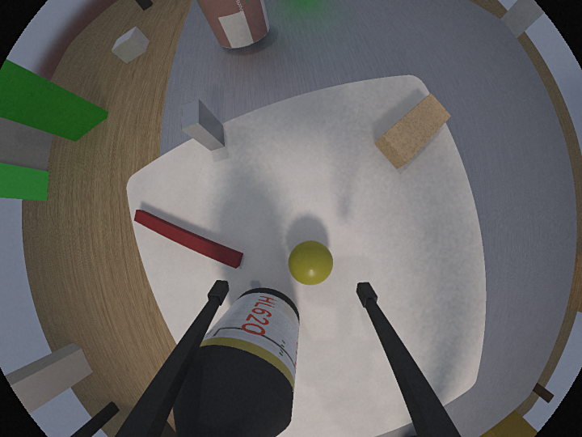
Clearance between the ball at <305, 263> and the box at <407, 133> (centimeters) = 10.4 centimetres
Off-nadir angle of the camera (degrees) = 4 deg
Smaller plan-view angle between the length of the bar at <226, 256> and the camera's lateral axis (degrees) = 18 deg
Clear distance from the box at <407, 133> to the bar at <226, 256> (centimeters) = 16.7 centimetres
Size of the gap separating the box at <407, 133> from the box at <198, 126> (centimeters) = 15.1 centimetres
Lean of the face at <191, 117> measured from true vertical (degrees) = 90 deg
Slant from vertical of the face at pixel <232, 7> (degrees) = 0 deg
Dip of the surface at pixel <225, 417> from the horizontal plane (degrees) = 57 deg
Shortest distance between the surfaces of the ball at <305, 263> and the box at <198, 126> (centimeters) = 12.1 centimetres
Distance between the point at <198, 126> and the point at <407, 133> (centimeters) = 18.3 centimetres
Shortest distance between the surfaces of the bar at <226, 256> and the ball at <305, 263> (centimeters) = 4.5 centimetres
